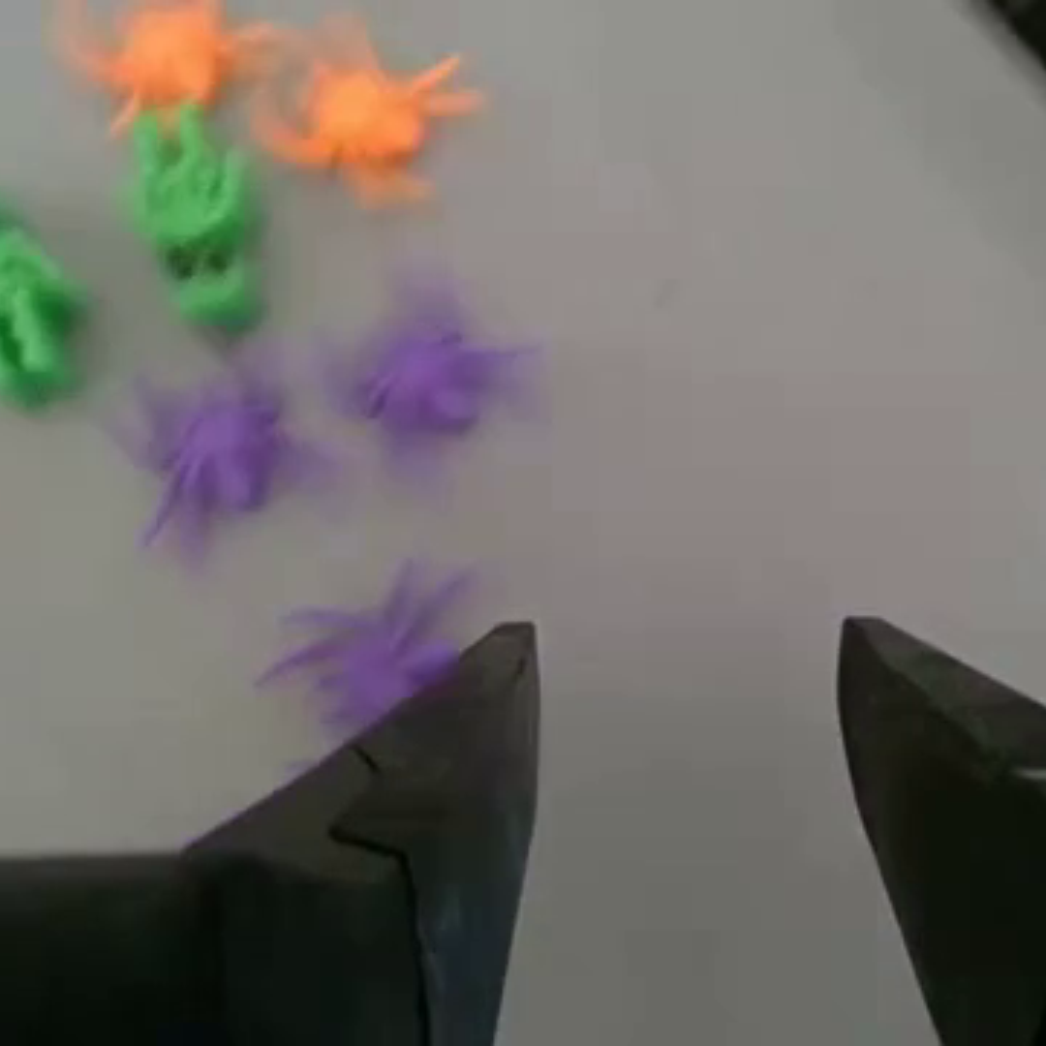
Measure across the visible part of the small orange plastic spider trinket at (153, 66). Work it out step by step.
Actual size ≈ 3.0 cm
Opposite edges: (76, 66), (262, 66)
Size in pixels = 262 - 76 = 186 px
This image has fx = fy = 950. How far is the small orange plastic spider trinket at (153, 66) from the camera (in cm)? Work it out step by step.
Distance = focal length · actual size / size in pixels = 950 · 3.0 / 186 = 15.3 cm
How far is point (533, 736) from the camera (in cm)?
9.7
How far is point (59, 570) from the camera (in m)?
0.129
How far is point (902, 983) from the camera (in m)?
0.122
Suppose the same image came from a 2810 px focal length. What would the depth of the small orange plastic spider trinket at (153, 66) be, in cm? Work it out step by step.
Distance = focal length · actual size / size in pixels = 2810 · 3.0 / 186 = 45.3 cm
